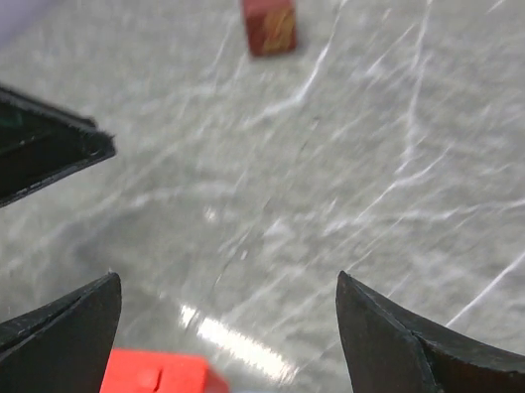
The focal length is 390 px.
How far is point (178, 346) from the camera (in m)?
0.292
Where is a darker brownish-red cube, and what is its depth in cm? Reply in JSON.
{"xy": [270, 19], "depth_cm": 41.5}
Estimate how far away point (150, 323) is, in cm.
30.6
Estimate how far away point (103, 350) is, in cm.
13.3
